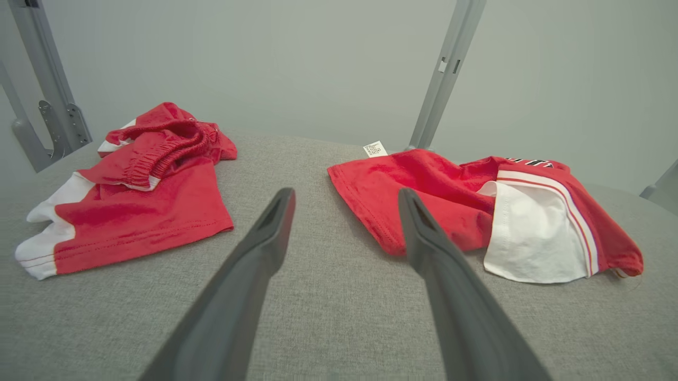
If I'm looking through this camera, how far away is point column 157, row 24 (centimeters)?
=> 54.2 centimeters.
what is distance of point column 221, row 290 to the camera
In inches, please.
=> 2.6 inches.
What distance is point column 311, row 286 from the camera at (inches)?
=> 8.2 inches.
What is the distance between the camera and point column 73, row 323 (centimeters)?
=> 16.1 centimeters.
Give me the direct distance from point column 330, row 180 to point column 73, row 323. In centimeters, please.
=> 25.4 centimeters.
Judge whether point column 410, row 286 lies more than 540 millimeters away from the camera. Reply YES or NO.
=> NO.
